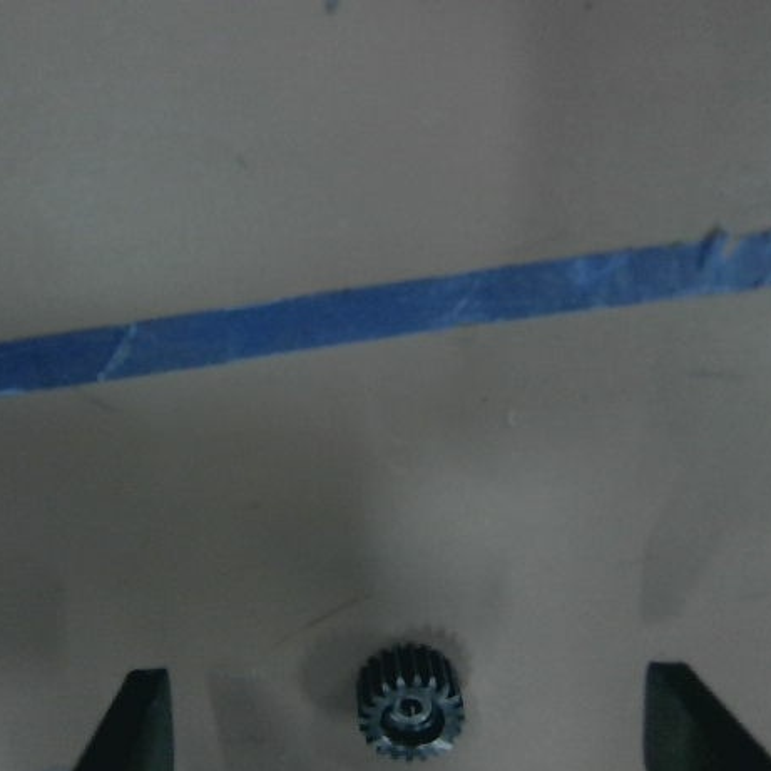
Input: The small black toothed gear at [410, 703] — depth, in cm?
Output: 16.1 cm
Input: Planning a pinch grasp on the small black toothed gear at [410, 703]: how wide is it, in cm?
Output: 2.2 cm
